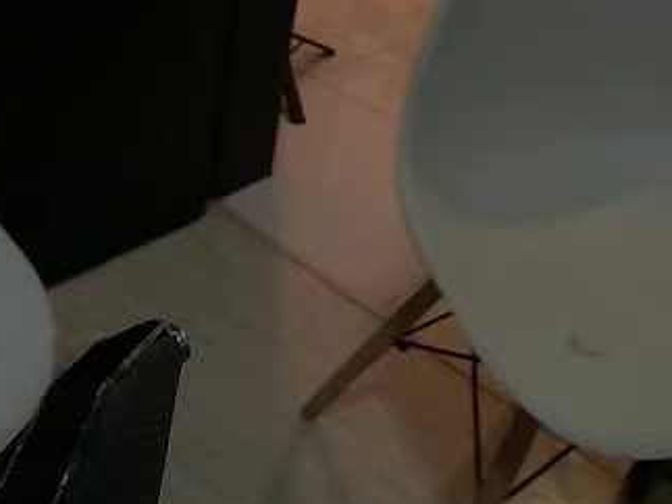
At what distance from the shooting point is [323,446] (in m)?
1.048

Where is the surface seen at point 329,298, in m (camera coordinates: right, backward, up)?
(-0.008, -1.270, -0.070)

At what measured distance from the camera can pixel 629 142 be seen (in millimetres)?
859

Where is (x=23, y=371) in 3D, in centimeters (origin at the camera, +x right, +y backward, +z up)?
(-19.6, -54.3, -7.5)

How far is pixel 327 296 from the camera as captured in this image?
127.3cm

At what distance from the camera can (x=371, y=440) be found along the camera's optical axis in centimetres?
106.7

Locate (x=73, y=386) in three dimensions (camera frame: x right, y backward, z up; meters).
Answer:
(-0.027, -0.089, -0.014)

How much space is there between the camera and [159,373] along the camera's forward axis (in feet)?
0.337

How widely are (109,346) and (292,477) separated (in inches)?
37.01

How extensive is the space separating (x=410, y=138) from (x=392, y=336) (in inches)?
10.36

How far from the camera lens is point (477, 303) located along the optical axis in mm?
703

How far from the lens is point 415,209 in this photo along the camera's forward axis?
29.38 inches

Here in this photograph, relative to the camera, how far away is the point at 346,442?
1058mm

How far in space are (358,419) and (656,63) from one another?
55.9cm

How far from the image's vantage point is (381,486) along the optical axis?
101.3 cm
